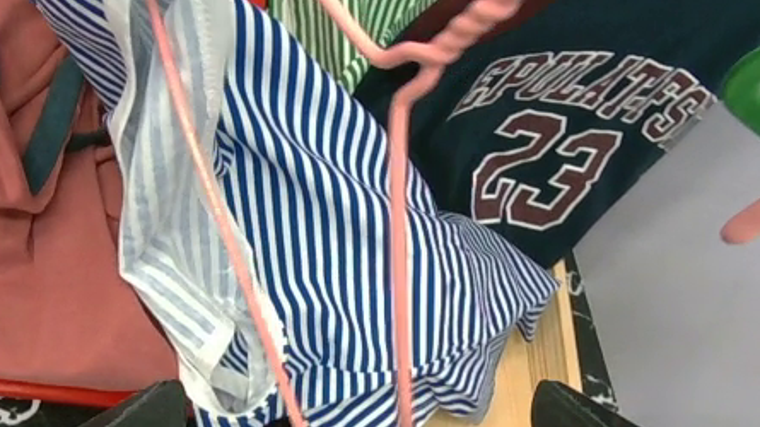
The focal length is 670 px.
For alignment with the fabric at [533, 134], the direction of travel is right.
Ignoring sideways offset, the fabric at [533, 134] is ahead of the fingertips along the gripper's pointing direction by 35.8 centimeters.
